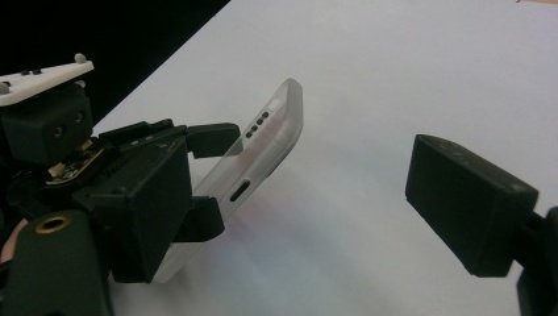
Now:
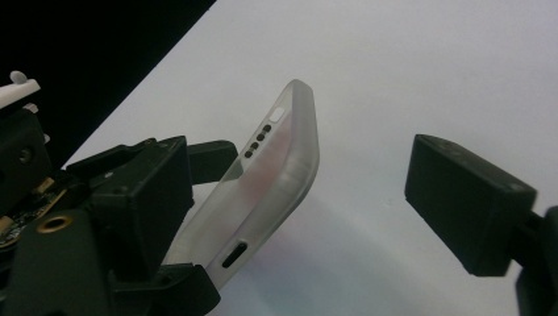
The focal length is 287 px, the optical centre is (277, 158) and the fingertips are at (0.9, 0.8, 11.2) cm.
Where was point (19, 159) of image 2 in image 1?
[75, 120]
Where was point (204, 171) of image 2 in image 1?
[211, 147]
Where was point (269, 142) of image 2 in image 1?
[266, 126]
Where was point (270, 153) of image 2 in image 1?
[266, 134]
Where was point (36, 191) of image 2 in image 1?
[79, 149]
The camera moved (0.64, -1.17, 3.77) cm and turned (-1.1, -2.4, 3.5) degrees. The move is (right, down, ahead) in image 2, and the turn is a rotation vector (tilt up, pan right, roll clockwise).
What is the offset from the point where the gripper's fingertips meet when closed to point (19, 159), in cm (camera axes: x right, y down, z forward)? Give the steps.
In image 1: (75, 120)
Lens distortion: small
Corrected for the turn = (75, 120) rotated by (1.1, 2.4, -3.5) degrees = (90, 127)
Shift in x = 90 - 19 = 71 px
Pixels from centre = 90 - 277 = -187 px
Depth = (focal length · move right - pixels from centre · move ahead) / shift = (287 · 0.64 - (-187) · 3.77) / 71 = (183.68 - (-704.99)) / 71 = 888.67 / 71 = 12.5 cm
Right of the camera ≈ -11.4 cm
Down from the camera ≈ 0.1 cm
From the fingertips = (right, down, depth) - fingertips = (-11.4, 0.1, 12.5) - (0.9, 0.8, 11.2) = (-12.3, -0.7, 1.3) cm
Between the fingers? no
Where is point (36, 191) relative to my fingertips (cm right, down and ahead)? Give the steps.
In image 1: (79, 149)
Lens distortion: small
Corrected for the turn = (79, 149) rotated by (1.1, 2.4, -3.5) degrees = (96, 155)
Shift in x = 96 - 36 = 60 px
Pixels from centre = 96 - 277 = -181 px
Depth = (focal length · move right - pixels from centre · move ahead) / shift = (287 · 0.64 - (-181) · 3.77) / 60 = (183.68 - (-682.37)) / 60 = 866.05 / 60 = 14.4 cm
Right of the camera ≈ -12.3 cm
Down from the camera ≈ 1.7 cm
From the fingertips = (right, down, depth) - fingertips = (-12.3, 1.7, 14.4) - (0.9, 0.8, 11.2) = (-13.2, 0.9, 3.2) cm
Between the fingers? no
